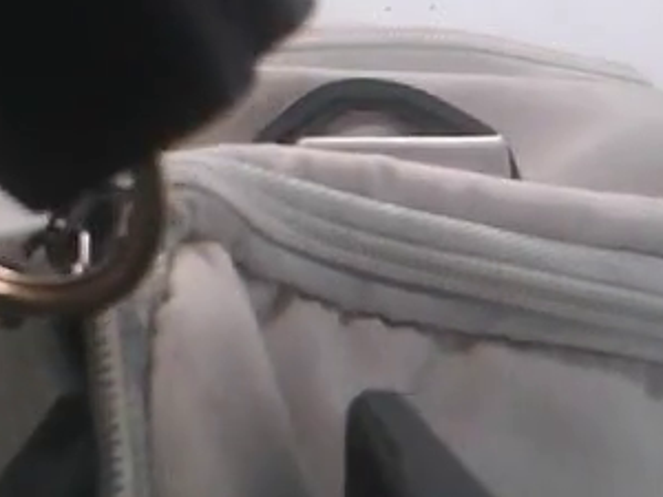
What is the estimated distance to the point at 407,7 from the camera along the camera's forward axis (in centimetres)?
52.8

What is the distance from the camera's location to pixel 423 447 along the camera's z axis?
10.4cm

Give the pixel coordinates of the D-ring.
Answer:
[144,239]

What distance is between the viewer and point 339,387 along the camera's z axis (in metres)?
0.133

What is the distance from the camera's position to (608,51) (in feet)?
1.853

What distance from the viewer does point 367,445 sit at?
10.6 cm

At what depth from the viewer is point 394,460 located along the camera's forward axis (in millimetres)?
101

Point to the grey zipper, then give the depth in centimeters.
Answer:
(118, 458), 10.1 centimeters

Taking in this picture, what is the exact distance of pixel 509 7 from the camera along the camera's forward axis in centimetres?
55.8
